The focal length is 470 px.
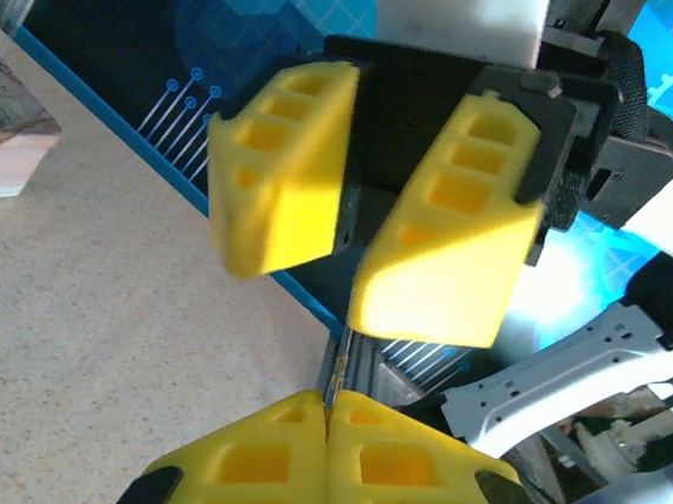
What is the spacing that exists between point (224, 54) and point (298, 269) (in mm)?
346

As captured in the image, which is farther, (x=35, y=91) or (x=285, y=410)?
(x=35, y=91)

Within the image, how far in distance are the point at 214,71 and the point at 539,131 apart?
0.659 m

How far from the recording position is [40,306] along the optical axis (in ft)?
1.252

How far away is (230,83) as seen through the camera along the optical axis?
2.224 feet

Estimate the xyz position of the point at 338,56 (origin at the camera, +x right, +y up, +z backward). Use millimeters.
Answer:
(1, 58, -137)

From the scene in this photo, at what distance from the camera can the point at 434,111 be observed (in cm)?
13.9

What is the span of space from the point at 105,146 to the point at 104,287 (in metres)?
0.256

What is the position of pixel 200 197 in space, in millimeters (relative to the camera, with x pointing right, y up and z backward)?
(-215, 86, -726)

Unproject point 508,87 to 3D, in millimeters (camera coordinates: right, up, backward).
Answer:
(43, 41, -116)

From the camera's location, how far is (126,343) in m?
0.422

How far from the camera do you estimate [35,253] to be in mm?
412

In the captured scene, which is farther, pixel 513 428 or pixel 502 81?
pixel 513 428

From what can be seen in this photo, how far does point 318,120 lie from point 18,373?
341 millimetres

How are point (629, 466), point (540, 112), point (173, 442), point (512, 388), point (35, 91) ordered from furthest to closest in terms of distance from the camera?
point (629, 466)
point (35, 91)
point (512, 388)
point (173, 442)
point (540, 112)

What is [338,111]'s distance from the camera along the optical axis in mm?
118

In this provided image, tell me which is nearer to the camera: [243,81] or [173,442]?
[173,442]

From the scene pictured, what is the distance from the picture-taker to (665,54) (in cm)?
59.3

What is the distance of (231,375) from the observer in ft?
1.629

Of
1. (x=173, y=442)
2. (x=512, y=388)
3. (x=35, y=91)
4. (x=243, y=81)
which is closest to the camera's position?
(x=173, y=442)

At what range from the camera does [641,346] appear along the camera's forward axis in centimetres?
38.9

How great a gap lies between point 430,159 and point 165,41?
2.286 ft

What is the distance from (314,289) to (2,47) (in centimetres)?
55.5
